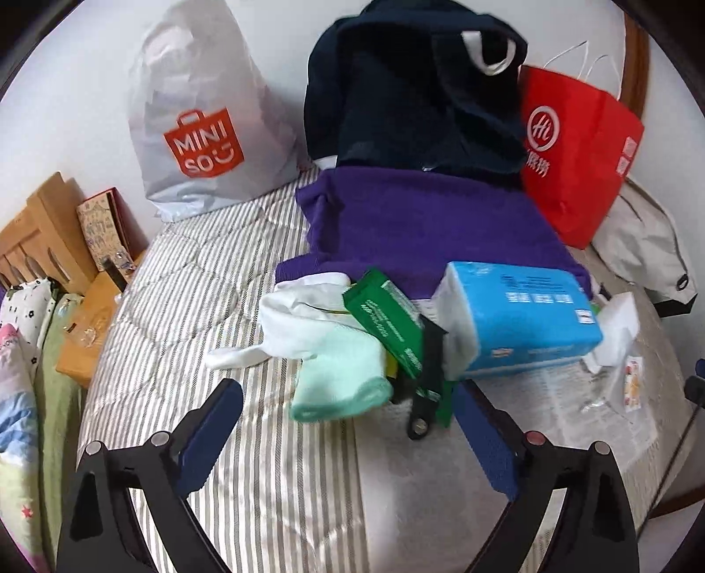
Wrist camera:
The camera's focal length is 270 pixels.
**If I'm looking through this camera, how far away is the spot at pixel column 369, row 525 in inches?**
roughly 5.2 inches

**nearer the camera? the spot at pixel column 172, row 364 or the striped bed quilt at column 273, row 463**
the striped bed quilt at column 273, row 463

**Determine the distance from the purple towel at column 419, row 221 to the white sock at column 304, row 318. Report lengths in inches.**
roughly 9.0 inches

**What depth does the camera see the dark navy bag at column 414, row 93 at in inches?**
roughly 12.5 inches

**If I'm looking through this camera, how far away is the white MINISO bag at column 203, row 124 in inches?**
roughly 8.7 inches

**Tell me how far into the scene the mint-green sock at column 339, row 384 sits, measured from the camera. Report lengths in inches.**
roughly 5.9 inches

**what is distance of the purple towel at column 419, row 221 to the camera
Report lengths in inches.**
roughly 12.9 inches

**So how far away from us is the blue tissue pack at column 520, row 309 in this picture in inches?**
roughly 7.0 inches

